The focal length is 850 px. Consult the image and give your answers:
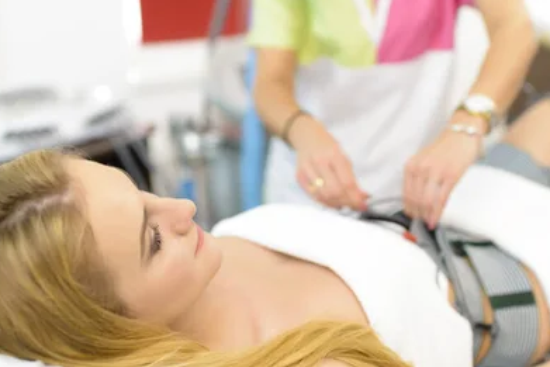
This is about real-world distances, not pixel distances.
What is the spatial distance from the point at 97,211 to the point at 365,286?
1.16 ft

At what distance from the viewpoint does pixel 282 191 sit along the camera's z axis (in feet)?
5.39

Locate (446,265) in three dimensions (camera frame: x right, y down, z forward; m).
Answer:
(0.24, 0.11, 1.17)

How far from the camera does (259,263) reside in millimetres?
1113

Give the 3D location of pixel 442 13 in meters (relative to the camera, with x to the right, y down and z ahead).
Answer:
(0.31, -0.31, 1.54)

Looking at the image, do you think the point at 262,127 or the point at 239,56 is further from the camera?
the point at 239,56

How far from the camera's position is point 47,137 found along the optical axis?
1.79 metres

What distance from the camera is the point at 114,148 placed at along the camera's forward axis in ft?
6.16

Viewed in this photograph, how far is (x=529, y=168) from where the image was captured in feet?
4.47

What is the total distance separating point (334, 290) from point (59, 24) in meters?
1.71

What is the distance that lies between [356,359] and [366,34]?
0.77 meters

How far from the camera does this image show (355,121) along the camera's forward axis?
1.61m

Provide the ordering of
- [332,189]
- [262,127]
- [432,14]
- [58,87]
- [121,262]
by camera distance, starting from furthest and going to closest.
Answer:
[58,87], [262,127], [432,14], [332,189], [121,262]

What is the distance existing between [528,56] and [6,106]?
45.0 inches

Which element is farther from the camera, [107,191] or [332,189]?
[332,189]

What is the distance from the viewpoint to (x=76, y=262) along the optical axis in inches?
33.0

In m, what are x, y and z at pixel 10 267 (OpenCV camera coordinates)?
(-0.25, 0.08, 0.83)

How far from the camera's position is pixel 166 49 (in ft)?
9.11

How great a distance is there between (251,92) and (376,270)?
0.77m

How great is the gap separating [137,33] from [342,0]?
4.48 ft

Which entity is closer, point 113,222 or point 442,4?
point 113,222

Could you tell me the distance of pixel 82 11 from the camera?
2521 mm

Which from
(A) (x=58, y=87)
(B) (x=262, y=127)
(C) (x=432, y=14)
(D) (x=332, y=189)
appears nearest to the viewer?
(D) (x=332, y=189)
